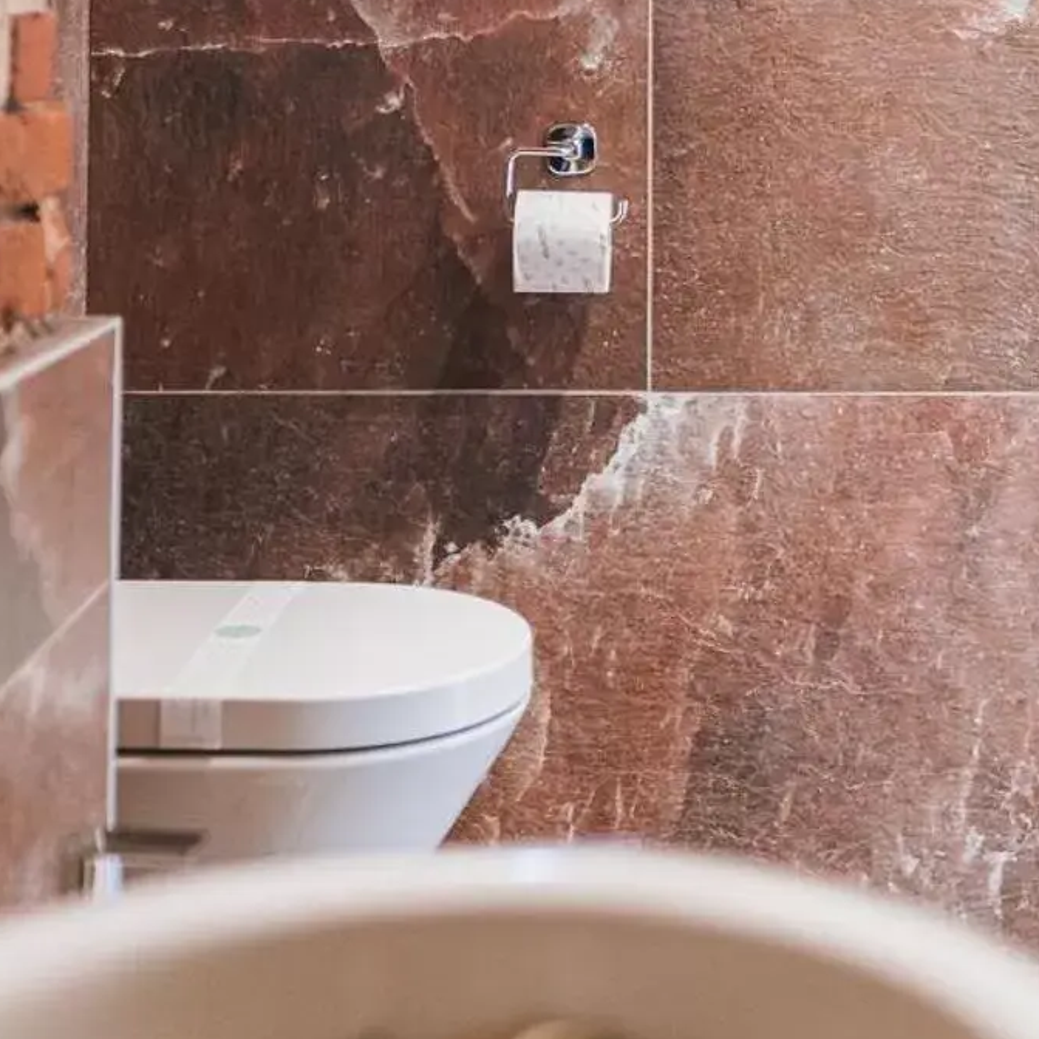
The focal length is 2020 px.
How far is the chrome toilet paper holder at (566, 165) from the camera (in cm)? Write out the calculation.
Endpoints: (504, 204), (629, 204)
Actual size ≈ 14.4 cm
Apparent size = 629 - 504 = 125 px
Depth = focal length × actual size / apparent size = 2020 × 14.4 / 125 = 232.7 cm
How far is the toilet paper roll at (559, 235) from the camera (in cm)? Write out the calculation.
Endpoints: (511, 242), (613, 242)
Actual size ≈ 11.2 cm
Apparent size = 613 - 511 = 102 px
Depth = focal length × actual size / apparent size = 2020 × 11.2 / 102 = 221.8 cm
